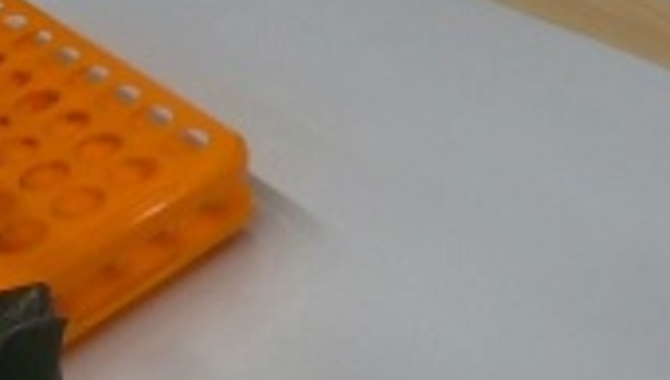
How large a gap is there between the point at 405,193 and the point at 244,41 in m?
0.153

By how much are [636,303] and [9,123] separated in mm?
244

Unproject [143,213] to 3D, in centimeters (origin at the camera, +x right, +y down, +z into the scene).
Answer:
(-6.4, 0.8, 29.0)

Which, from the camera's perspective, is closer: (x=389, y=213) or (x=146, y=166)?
(x=146, y=166)

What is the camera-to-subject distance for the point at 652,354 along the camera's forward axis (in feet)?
0.915

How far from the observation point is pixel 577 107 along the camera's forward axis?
0.390 metres

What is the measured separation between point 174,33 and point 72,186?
0.192 metres

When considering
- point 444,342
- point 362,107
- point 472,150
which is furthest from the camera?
point 362,107

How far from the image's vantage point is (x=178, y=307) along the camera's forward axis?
0.319m

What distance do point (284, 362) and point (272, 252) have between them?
0.183 ft

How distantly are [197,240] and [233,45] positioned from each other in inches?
6.72

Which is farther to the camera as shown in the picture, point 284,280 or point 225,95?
point 225,95

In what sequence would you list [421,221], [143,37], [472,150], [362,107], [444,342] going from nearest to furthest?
1. [444,342]
2. [421,221]
3. [472,150]
4. [362,107]
5. [143,37]

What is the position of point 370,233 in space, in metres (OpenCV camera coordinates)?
(0.014, 0.018, 0.340)

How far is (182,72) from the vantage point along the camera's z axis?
0.446 metres

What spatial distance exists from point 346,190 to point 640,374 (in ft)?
0.472

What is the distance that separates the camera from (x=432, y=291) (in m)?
0.312

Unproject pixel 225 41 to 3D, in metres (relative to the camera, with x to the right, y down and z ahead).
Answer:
(-0.057, -0.078, 0.464)

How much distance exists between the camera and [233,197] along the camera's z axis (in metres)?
0.327

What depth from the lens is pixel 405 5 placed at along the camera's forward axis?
1.562 ft

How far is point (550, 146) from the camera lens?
36.9 centimetres

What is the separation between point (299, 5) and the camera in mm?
487
